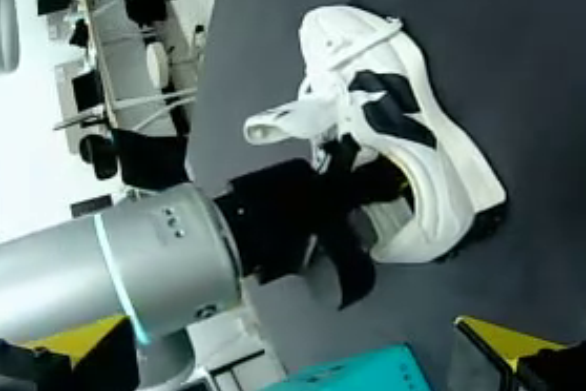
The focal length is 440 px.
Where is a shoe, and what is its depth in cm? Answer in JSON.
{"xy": [366, 89], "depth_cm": 39.0}
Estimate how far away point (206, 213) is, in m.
0.285
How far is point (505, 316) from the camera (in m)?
0.381
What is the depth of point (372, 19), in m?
0.413
